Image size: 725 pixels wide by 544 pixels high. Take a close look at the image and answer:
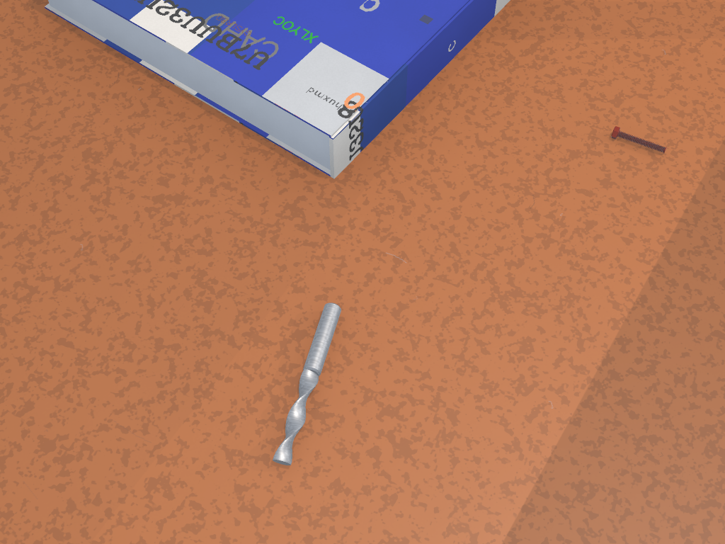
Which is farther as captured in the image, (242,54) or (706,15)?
(706,15)

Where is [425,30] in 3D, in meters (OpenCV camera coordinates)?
(0.026, -0.101, 0.446)

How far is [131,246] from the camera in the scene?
41.4cm

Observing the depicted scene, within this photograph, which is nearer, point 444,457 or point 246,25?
point 444,457

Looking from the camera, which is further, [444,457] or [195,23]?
[195,23]

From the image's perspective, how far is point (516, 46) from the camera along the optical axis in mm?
477

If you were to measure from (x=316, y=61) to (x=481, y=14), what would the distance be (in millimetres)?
86

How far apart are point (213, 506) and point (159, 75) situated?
20.2 centimetres

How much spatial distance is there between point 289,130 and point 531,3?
14.0 cm

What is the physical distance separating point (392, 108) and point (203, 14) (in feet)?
0.295

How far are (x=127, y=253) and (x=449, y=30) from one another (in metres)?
0.165

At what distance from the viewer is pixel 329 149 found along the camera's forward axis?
1.379 ft

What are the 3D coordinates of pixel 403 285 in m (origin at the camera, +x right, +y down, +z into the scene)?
(0.016, 0.005, 0.404)

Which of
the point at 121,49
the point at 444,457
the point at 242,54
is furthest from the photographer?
the point at 121,49

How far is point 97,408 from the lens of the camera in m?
0.374

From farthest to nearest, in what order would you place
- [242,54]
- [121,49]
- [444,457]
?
[121,49] → [242,54] → [444,457]

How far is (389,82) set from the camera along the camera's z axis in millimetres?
430

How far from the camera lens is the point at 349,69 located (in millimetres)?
433

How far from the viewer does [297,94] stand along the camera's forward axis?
0.425 meters

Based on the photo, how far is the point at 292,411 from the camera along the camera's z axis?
36.8 centimetres

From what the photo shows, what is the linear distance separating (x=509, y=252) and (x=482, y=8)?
0.124 meters

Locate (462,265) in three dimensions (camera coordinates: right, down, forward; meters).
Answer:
(0.039, -0.003, 0.409)

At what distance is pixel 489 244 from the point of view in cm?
41.5
